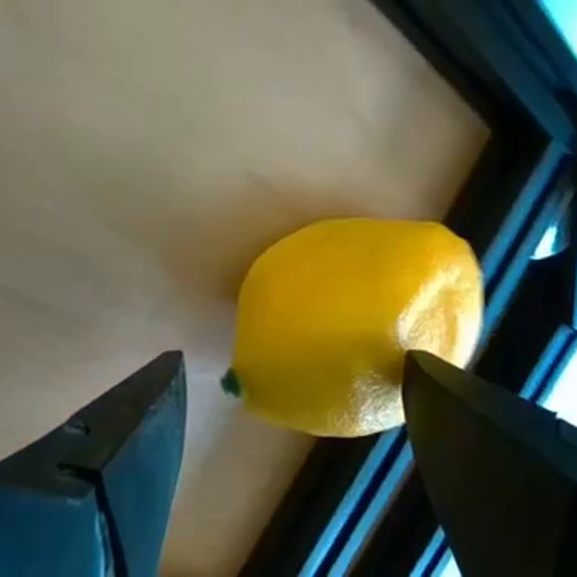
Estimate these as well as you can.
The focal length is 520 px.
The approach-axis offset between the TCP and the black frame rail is 2.2 in.
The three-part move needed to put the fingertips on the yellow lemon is 0.5 in to the right, 0.4 in up and 0.0 in forward.
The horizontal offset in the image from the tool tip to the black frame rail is 3.0 in to the right.
